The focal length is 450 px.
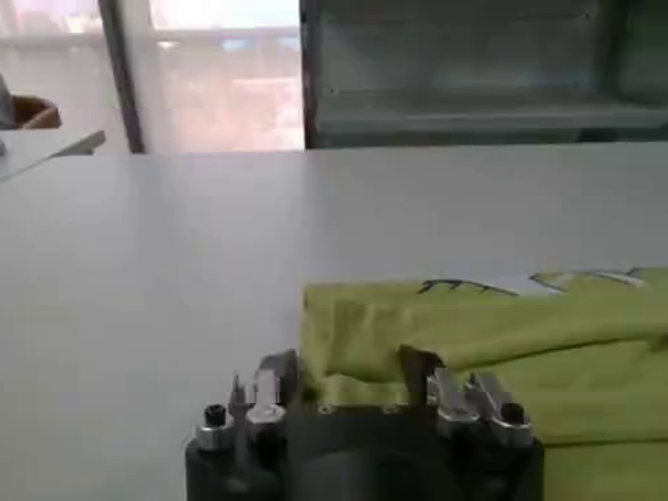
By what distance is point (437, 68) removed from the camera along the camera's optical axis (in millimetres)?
1416

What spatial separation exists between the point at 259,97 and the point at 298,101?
0.481ft

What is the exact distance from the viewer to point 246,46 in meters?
1.57

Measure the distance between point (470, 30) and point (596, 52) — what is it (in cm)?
40.9

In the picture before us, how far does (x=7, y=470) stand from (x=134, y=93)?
5.738 ft

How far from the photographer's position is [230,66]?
5.252 ft

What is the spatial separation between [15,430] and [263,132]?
1.61m

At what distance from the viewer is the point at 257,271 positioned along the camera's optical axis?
11.81 inches

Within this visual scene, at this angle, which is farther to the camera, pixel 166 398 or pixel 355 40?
pixel 355 40

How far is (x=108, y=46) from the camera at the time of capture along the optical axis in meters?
1.58

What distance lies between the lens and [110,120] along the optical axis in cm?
171.6

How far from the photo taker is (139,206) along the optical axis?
0.40 meters

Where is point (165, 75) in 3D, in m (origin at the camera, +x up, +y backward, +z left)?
(0.641, -1.631, 0.620)

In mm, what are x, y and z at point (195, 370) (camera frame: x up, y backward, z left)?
(-59, -219, 69)

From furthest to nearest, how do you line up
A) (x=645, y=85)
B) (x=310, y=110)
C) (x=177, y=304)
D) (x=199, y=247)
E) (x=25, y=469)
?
1. (x=645, y=85)
2. (x=310, y=110)
3. (x=199, y=247)
4. (x=177, y=304)
5. (x=25, y=469)

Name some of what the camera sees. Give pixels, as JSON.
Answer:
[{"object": "green T-shirt", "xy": [539, 368]}]

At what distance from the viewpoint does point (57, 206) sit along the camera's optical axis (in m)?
0.41

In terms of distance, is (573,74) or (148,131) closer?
(573,74)
